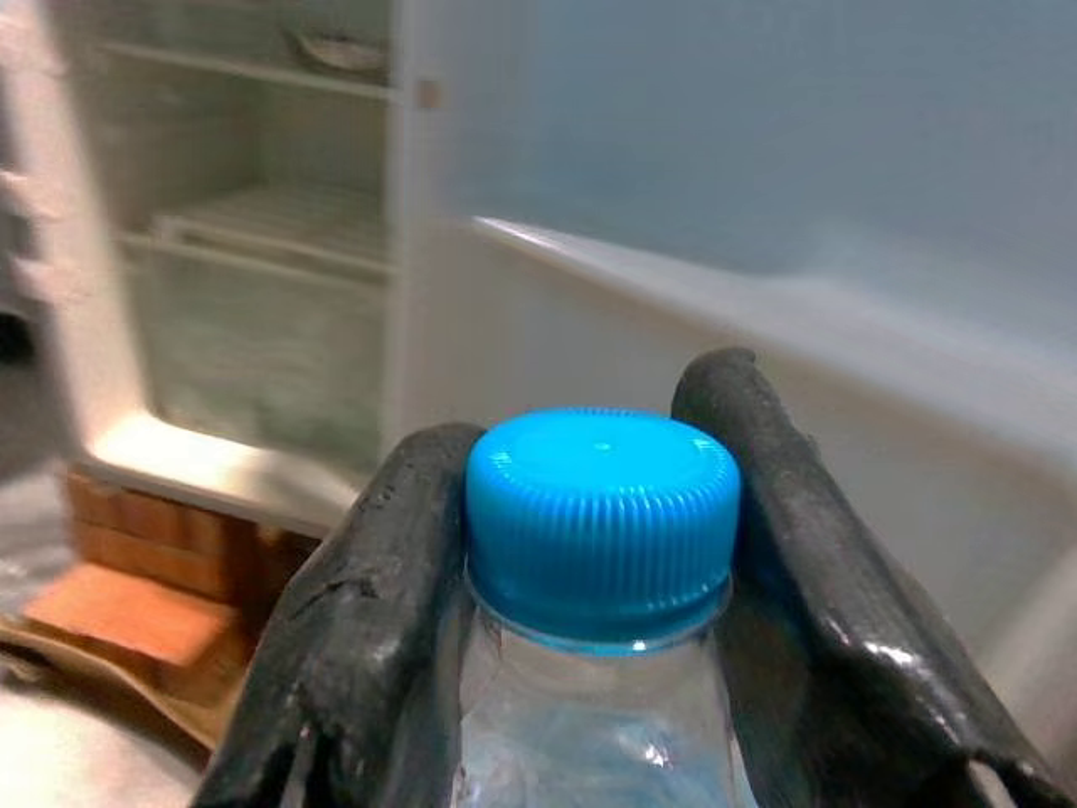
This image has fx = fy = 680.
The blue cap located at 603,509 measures 0.028 m across.
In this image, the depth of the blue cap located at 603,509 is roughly 0.065 m.
